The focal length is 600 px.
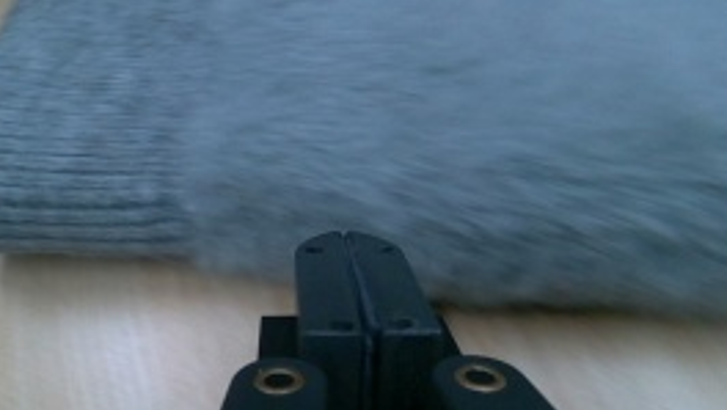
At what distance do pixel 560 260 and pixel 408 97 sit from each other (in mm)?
40

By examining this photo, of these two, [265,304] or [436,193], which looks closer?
[436,193]

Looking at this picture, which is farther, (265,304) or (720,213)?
(265,304)

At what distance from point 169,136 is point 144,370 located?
0.050 meters

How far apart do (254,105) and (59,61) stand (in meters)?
0.051

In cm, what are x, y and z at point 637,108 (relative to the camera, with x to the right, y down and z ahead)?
(4.7, -1.6, 11.0)

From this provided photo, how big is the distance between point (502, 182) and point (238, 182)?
0.157ft

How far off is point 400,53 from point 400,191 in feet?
0.095

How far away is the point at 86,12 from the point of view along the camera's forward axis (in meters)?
0.141

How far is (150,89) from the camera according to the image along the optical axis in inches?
4.90

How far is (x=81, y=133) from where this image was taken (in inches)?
4.68

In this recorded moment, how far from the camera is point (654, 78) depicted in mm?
113

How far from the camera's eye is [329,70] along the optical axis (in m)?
0.120

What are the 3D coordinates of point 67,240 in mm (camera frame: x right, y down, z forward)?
(-62, 7, 119)

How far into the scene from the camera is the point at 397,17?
0.126 m

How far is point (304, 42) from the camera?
0.408 feet

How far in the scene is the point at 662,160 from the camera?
0.107 metres

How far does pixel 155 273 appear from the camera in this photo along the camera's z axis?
0.134 m

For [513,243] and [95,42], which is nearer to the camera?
[513,243]

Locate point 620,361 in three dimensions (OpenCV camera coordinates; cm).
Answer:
(5.0, 3.1, 12.2)
